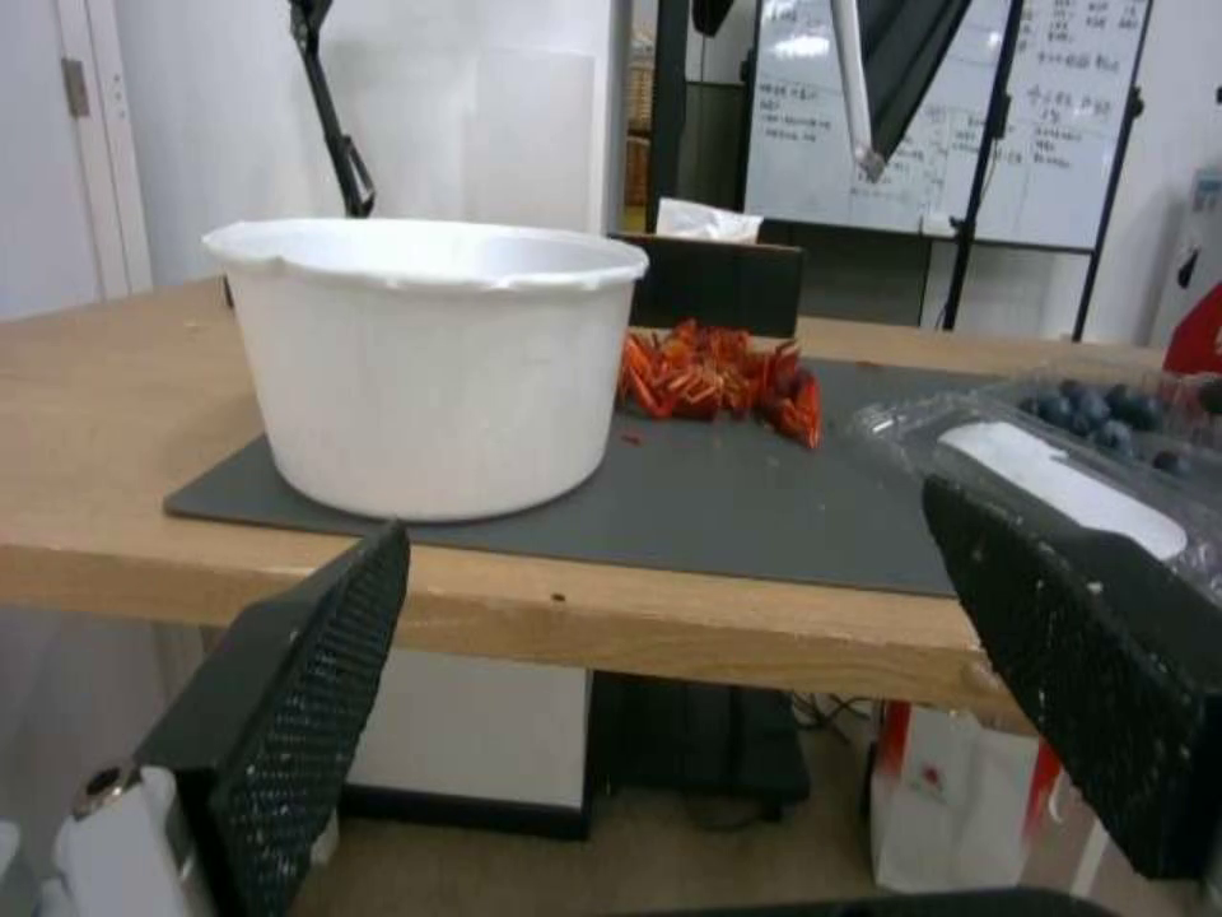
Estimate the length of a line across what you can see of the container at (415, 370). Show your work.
Actual span: about 17.6 cm
Edge pixels: (248, 361), (615, 381)
Apparent span = sqrt((615 - 248)^2 + (381 - 361)^2) = 368 px
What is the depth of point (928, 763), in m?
1.020
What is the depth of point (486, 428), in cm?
27.7
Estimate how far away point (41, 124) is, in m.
0.652
